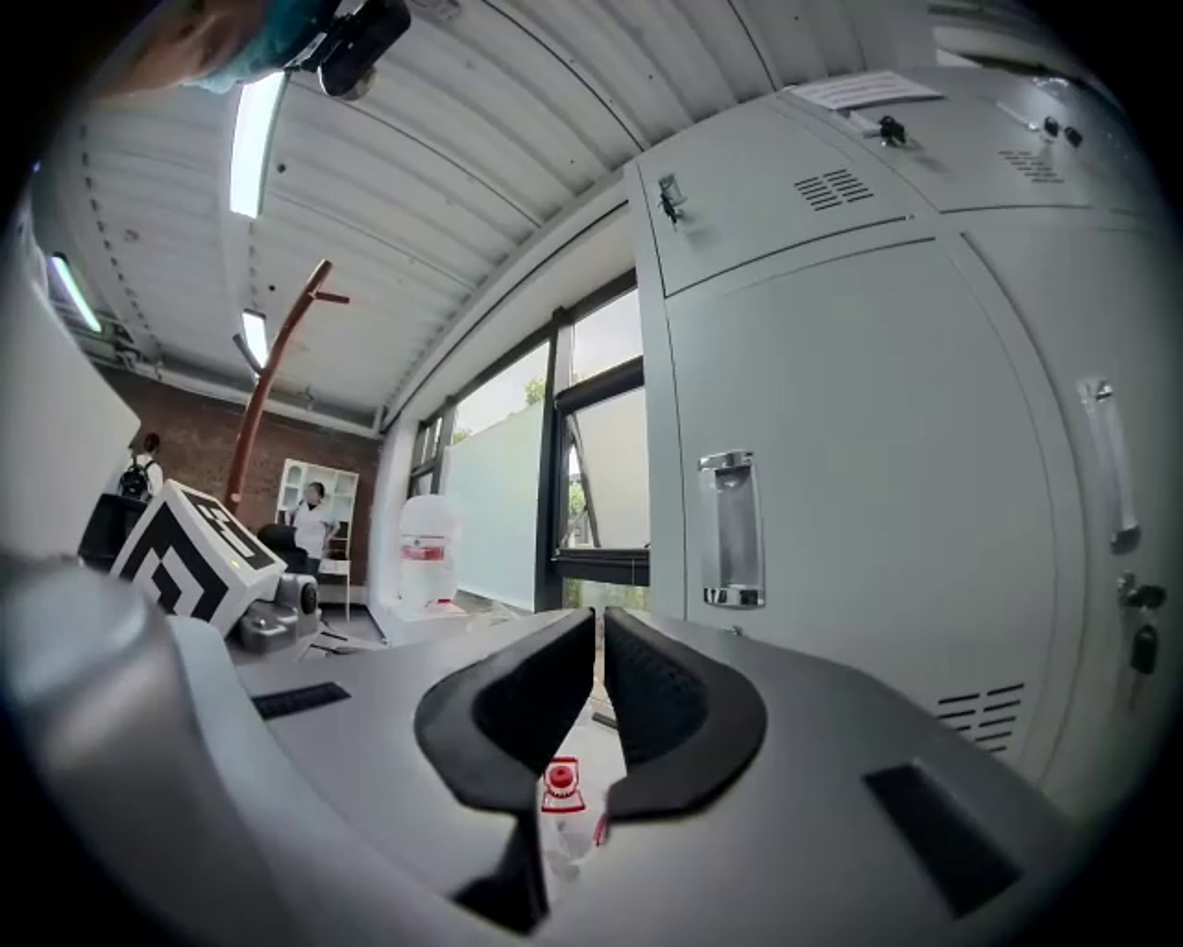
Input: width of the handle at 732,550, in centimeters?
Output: 3.8 centimeters
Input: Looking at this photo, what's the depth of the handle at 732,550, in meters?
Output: 0.174 meters
